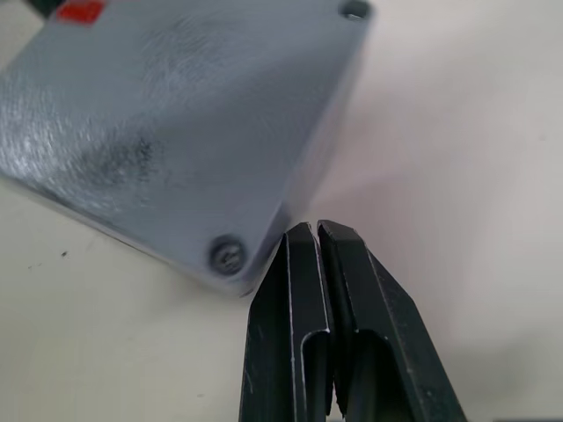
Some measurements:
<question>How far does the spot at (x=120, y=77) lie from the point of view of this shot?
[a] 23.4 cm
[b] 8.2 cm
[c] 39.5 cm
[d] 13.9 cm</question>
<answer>[b] 8.2 cm</answer>
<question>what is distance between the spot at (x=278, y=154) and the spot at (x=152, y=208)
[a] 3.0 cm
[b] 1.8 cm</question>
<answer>[a] 3.0 cm</answer>
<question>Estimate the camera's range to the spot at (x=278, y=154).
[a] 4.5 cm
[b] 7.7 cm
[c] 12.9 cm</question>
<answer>[b] 7.7 cm</answer>
